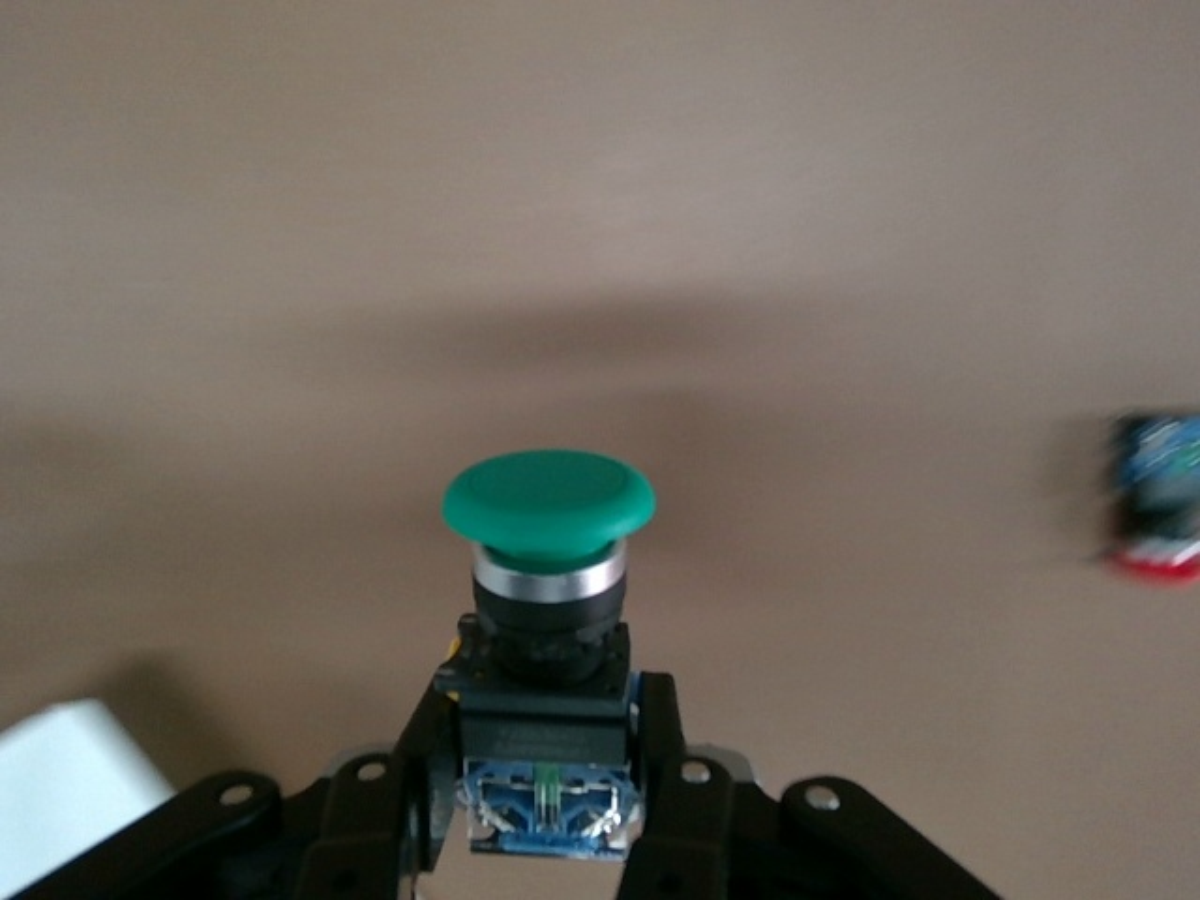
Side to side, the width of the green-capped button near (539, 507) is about 4.0 cm.
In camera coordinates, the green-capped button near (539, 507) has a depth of 13.4 cm.
